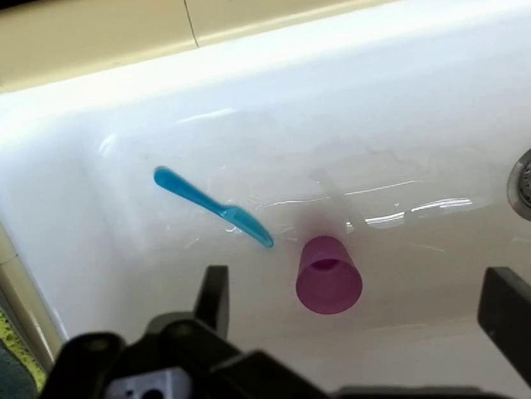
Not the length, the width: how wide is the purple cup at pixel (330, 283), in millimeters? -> 75 mm or so.
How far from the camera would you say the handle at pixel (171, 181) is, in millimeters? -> 578 mm or so.
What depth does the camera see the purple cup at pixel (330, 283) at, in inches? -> 21.7 in, roughly.
